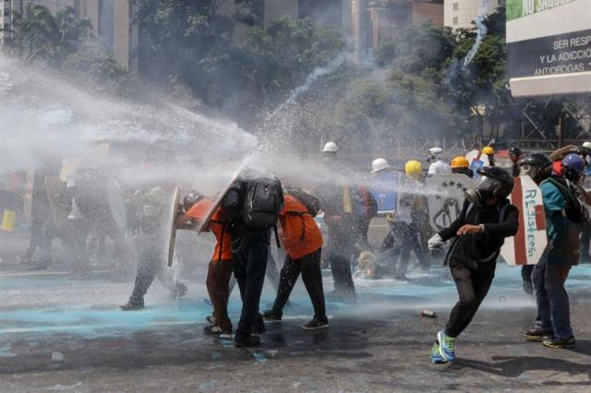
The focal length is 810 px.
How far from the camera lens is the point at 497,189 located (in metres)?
5.83

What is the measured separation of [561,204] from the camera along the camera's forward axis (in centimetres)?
639

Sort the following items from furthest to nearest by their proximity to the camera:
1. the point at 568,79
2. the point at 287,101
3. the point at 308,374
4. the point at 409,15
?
the point at 409,15
the point at 287,101
the point at 568,79
the point at 308,374

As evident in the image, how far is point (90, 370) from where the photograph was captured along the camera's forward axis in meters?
5.59

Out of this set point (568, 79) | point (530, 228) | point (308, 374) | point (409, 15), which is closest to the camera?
point (308, 374)

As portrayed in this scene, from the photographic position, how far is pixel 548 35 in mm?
28625

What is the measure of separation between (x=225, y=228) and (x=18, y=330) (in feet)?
6.63

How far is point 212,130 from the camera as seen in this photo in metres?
9.91

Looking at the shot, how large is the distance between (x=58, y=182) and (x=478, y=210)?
701cm

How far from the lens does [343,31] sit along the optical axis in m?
47.5

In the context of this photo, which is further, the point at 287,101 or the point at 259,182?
the point at 287,101

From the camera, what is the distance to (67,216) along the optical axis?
36.6ft

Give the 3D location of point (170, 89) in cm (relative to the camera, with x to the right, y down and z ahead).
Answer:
(-754, -642, 4862)

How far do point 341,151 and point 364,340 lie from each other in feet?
58.4

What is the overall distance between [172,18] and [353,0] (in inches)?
572

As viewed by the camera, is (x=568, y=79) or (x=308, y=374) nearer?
(x=308, y=374)

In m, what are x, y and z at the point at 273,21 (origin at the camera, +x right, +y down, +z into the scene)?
(-1.18, -9.48, 43.72)

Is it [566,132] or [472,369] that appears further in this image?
[566,132]

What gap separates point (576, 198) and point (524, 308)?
81.0 inches

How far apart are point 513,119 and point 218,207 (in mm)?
41797

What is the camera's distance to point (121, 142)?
1159 centimetres

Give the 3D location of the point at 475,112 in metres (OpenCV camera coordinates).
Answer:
(10.29, -4.84, 46.25)

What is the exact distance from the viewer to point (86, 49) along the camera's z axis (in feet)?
198
